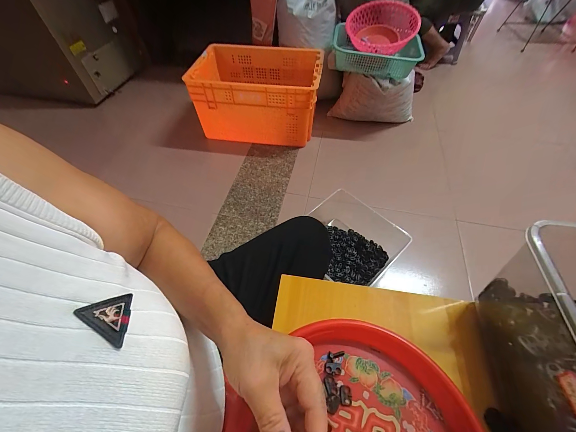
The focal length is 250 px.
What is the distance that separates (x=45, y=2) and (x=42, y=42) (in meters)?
0.19

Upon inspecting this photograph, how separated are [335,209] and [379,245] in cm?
21.8

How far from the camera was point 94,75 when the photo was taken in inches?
56.50

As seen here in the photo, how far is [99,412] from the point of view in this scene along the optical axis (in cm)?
15.2

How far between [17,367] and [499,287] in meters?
0.41

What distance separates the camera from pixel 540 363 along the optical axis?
0.24m

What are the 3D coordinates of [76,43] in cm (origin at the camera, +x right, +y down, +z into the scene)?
(-110.8, -90.5, 131.7)

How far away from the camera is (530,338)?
0.26 metres

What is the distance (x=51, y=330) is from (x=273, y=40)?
1.51m

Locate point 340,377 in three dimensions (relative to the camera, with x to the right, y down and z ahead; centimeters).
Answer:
(5.8, 17.9, 28.1)

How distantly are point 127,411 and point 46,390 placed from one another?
0.162 ft

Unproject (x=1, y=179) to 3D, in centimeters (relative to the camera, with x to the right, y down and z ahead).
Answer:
(-16.9, -2.2, 14.9)

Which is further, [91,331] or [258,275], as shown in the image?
[258,275]

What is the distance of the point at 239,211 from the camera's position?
42.50 inches

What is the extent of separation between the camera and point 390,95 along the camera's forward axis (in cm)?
132.3

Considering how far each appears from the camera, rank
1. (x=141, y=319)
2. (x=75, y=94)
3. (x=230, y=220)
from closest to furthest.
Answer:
1. (x=141, y=319)
2. (x=230, y=220)
3. (x=75, y=94)

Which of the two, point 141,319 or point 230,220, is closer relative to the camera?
point 141,319

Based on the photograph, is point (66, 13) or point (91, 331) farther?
point (66, 13)

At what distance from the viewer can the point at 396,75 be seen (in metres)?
1.26

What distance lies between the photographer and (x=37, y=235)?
0.16m

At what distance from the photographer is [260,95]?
1106 mm

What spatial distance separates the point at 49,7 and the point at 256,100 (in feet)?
3.55

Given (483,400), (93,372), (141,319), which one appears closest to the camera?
(93,372)
